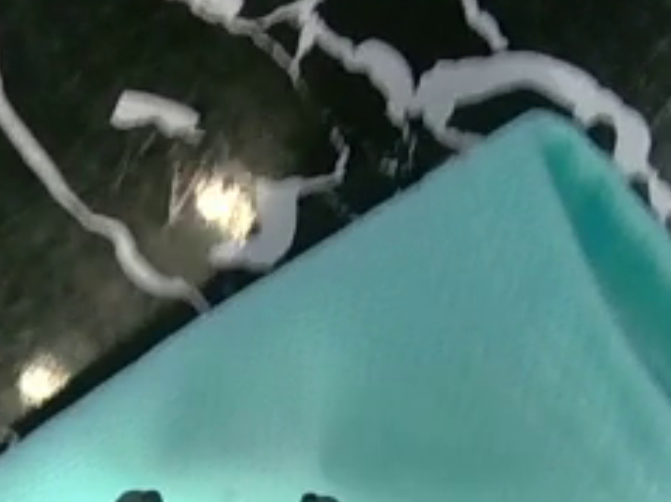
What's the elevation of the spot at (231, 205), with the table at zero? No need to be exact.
Its height is 0 mm.

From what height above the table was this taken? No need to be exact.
It's 128 mm up.

